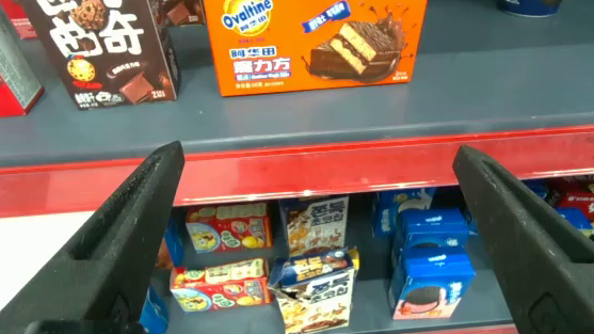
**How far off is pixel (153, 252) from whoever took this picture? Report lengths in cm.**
10.0cm.

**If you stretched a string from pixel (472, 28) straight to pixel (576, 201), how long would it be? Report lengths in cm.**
41.9cm.

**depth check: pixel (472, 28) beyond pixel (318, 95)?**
Yes.

